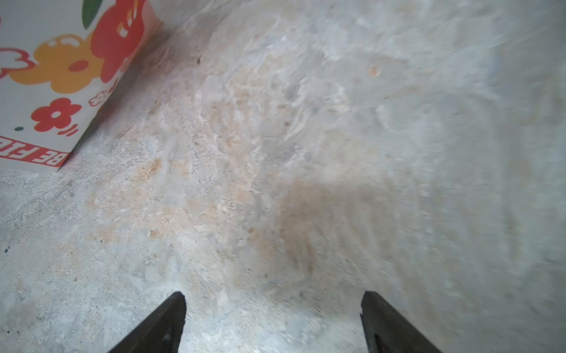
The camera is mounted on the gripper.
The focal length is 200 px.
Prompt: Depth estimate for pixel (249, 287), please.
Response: 15.6 cm

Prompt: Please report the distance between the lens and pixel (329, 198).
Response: 15.9 cm

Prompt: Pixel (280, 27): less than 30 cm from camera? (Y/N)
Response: Y

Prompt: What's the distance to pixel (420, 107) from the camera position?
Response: 16.0 cm

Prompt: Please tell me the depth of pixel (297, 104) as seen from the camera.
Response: 18.1 cm

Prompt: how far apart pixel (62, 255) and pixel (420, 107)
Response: 35.2 cm

